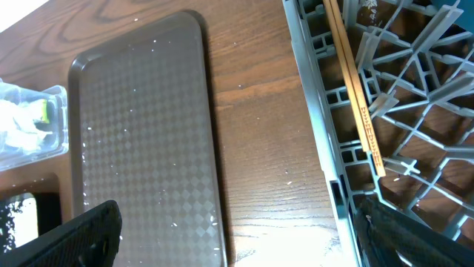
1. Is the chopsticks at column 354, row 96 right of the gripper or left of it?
right
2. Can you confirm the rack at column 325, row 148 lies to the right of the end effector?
yes
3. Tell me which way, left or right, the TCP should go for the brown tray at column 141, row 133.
left
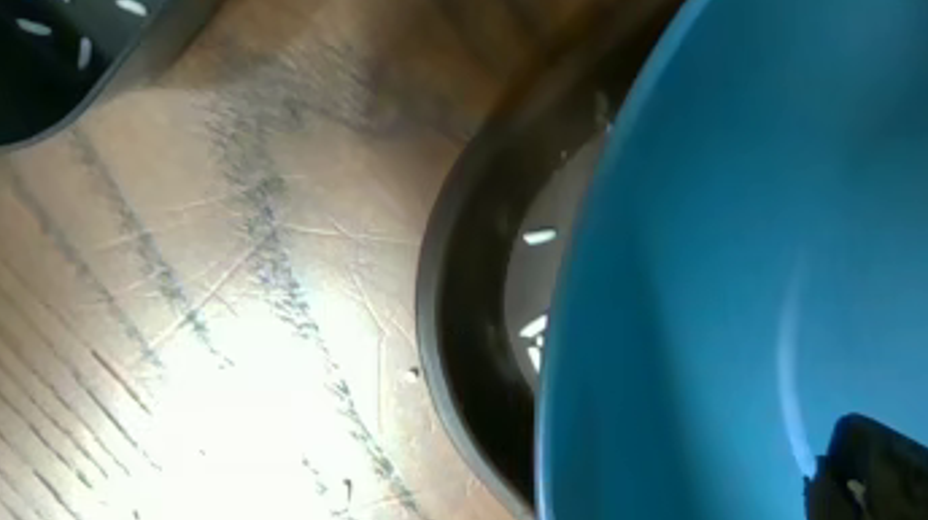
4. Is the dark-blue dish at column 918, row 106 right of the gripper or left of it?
right
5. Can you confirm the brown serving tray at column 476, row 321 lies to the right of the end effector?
yes
